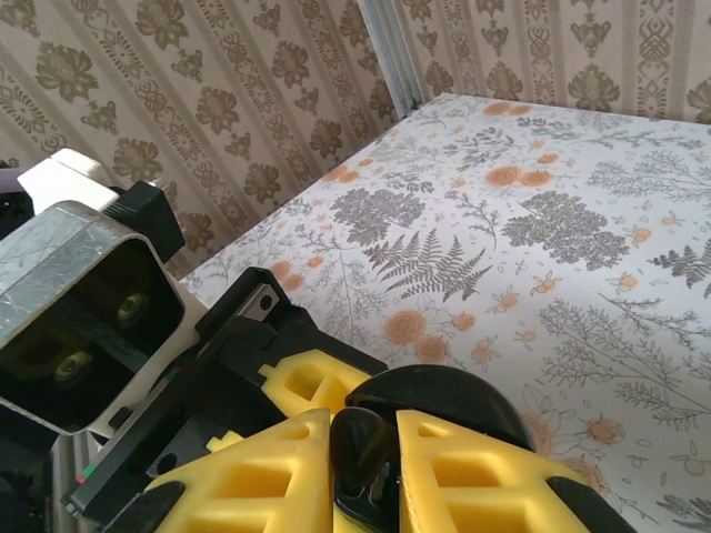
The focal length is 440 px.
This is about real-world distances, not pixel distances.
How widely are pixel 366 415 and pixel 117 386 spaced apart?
7.0cm

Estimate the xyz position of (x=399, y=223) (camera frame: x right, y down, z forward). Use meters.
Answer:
(0.050, -0.052, 0.536)

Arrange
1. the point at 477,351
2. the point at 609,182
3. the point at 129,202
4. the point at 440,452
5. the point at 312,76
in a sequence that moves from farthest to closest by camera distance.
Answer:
the point at 312,76
the point at 609,182
the point at 477,351
the point at 129,202
the point at 440,452

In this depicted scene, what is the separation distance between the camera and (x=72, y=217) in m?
0.10

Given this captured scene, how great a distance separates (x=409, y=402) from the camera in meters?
0.10

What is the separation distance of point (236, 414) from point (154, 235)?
2.52 inches

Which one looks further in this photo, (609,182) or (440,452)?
(609,182)

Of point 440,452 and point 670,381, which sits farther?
point 670,381

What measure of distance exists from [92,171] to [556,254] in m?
0.39

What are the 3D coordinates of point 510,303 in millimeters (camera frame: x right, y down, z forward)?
(135, 33, 385)

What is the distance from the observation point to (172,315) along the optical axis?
0.401ft

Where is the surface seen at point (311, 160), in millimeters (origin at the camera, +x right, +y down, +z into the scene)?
(-85, -191, 783)

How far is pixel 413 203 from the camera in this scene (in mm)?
556

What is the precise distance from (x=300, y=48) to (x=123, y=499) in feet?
2.34

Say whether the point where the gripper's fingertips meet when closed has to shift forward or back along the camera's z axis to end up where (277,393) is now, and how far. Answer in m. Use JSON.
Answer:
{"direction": "forward", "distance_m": 0.036}

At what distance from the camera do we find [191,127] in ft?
2.15

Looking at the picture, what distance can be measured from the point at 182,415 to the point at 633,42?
0.57 m

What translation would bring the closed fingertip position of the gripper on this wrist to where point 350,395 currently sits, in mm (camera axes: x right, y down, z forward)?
(-3, -3, 17)

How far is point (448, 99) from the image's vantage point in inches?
29.15

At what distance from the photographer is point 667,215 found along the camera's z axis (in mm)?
388

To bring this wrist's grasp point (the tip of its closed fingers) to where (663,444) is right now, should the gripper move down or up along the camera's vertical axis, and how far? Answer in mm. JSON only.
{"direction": "down", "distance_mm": 75}

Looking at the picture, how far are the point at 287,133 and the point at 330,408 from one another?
678 mm

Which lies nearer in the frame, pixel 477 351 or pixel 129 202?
pixel 129 202

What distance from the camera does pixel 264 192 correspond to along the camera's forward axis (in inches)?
29.78

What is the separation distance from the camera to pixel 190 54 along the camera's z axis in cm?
61.7

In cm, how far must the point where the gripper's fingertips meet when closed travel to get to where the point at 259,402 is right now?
5.8

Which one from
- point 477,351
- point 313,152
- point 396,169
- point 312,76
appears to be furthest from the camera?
point 313,152
